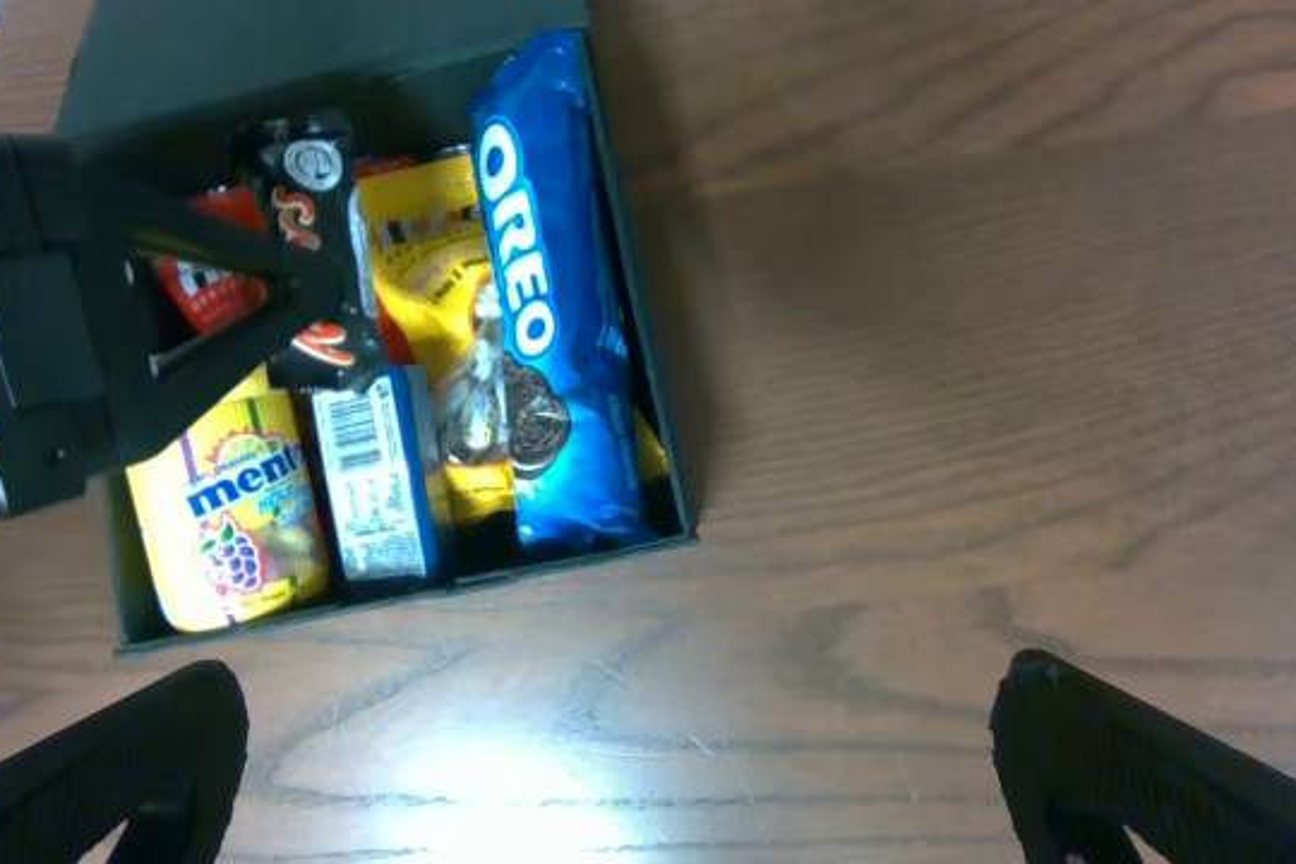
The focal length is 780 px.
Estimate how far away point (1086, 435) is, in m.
0.31
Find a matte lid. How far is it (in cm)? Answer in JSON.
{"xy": [178, 56], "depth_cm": 28.4}
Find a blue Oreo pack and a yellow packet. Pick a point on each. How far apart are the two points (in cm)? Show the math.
Blue Oreo pack: at (536, 176), depth ~ 25.5 cm
Yellow packet: at (222, 490), depth ~ 24.6 cm
Difference in the image plane ~ 14.2 cm
Depth difference = 25.5 - 24.6 = 0.9 cm
Straight-line distance = sqrt(difference in the image plane**2 + depth difference**2) = sqrt(14.2**2 + 0.9**2) = 14.2 cm
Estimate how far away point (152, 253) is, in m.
0.17
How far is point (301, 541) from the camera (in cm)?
26.1
